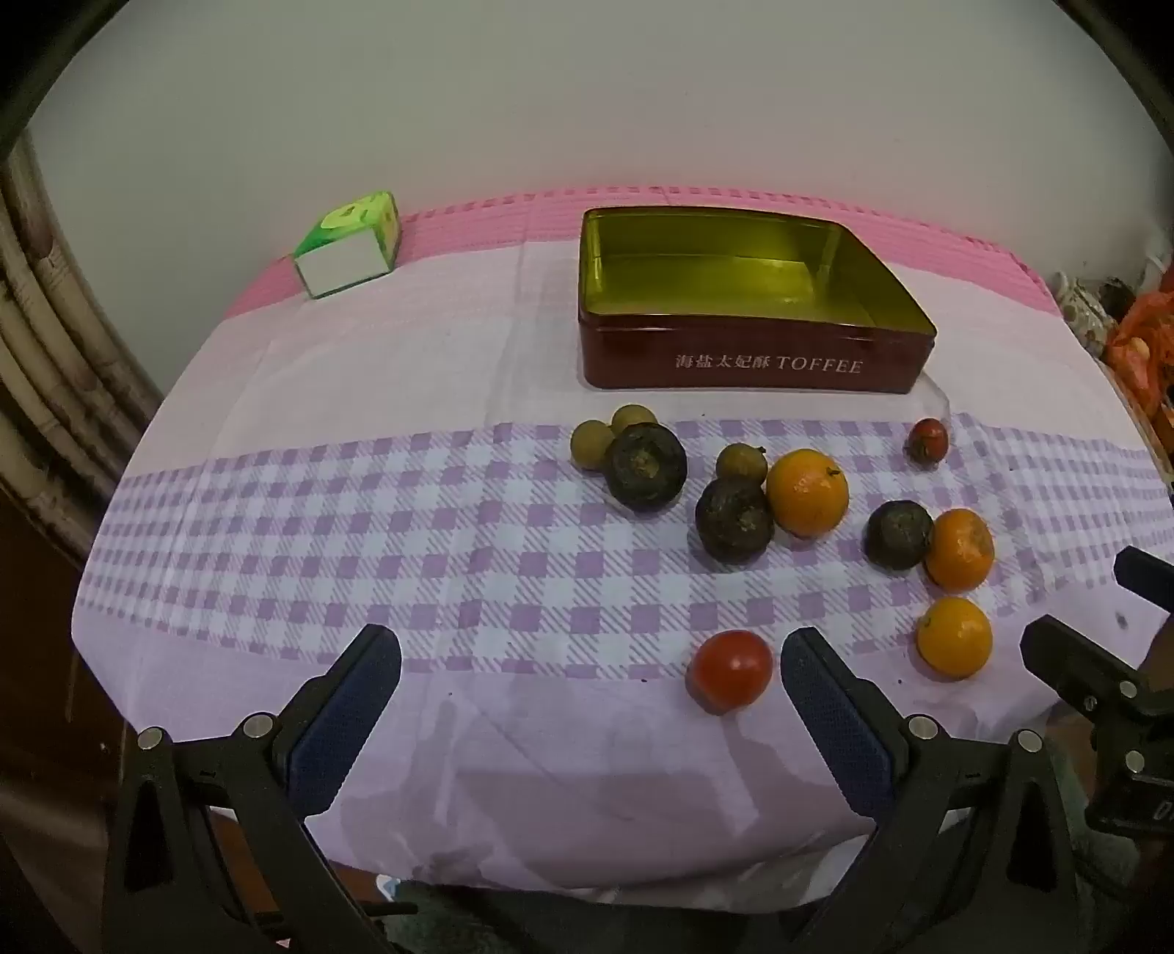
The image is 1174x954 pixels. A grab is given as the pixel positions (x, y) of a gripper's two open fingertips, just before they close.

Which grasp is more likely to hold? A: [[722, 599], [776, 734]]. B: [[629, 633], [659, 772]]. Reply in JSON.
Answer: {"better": "A", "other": "misses"}

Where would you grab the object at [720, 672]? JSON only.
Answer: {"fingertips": [[686, 626], [768, 720]]}

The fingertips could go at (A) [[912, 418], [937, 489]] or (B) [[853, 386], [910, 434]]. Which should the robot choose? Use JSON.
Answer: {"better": "A", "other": "finger_hits_object"}

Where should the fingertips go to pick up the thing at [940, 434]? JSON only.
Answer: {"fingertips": [[894, 425], [950, 476]]}

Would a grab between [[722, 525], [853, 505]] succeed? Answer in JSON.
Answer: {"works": false, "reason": "finger_hits_object"}

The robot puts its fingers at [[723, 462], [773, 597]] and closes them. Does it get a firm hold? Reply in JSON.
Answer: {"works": true}

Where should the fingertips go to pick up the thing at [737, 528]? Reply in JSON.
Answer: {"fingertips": [[675, 515], [853, 524]]}

